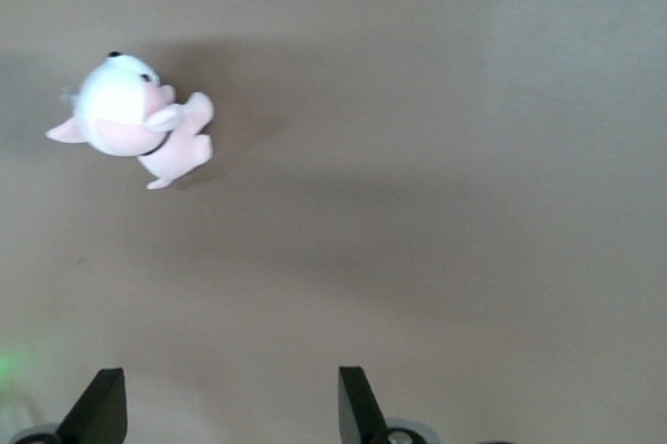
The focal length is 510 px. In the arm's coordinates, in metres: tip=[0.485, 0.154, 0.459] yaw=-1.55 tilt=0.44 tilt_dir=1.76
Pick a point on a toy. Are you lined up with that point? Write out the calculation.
Toy: pixel (126, 116)
Going straight down, the gripper lands at: (422, 184)
Offset right in the image ≈ -0.287 m
Offset up in the image ≈ 0.082 m
Image right, in the arm's axes = (cos(yaw), sin(yaw)) = (cos(-1.55), sin(-1.55)) = (0.021, -1.000)
Image up, in the arm's axes = (-sin(yaw), cos(yaw)) = (1.000, 0.021)
Move = offset right × image right + offset up × image up = -0.287 × (0.021, -1.000) + 0.082 × (1.000, 0.021) = (0.076, 0.289) m
Target = tip + move = (0.485, 0.154) + (0.076, 0.289) = (0.561, 0.443) m
Distance to move = √(0.076² + 0.289²) = 0.299 m
Lined up (within 0.02 m)? 0.299 ≥ 0.02, so no
